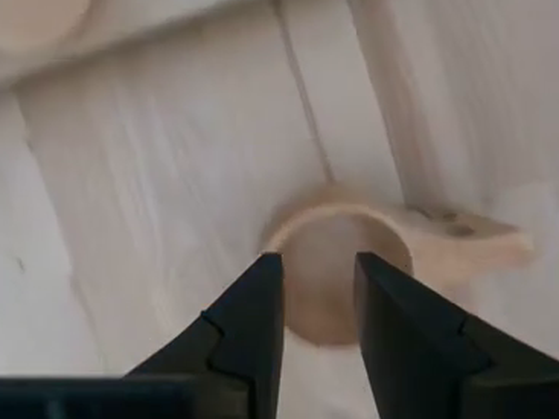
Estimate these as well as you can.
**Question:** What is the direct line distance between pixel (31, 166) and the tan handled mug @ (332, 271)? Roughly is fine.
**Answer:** Approximately 0.22 meters

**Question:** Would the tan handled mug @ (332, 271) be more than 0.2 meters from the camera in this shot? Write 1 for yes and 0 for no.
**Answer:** 1

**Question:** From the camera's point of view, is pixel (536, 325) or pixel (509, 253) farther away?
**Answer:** Pixel (536, 325)

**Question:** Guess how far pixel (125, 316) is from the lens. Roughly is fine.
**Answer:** Approximately 0.35 meters

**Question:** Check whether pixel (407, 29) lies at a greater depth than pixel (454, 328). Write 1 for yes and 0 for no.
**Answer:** 1

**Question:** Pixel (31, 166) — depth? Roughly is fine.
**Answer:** Approximately 0.34 meters

